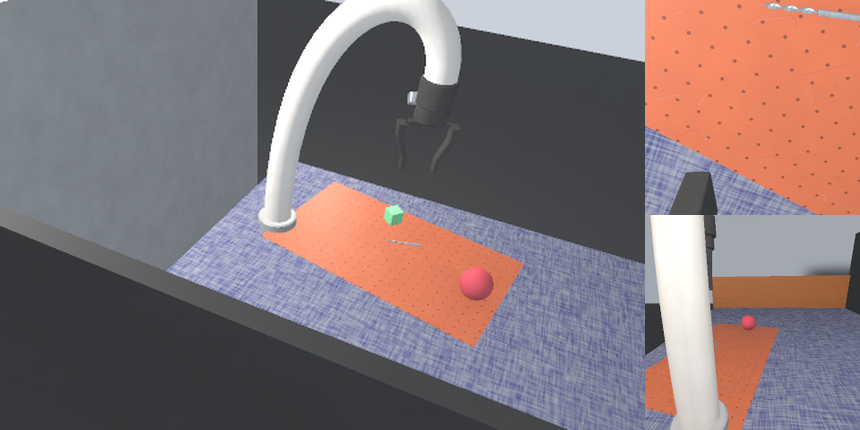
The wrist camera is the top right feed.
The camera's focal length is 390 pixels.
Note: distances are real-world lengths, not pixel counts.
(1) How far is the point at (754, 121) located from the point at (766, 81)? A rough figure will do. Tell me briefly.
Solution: 2 inches
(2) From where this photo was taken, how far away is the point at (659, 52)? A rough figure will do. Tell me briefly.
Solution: 13 inches from the camera.
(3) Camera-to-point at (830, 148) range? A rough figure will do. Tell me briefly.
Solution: Somewhere near 15 inches.
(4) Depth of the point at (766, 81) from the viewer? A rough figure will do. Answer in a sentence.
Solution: It's roughly 13 inches from the lens.
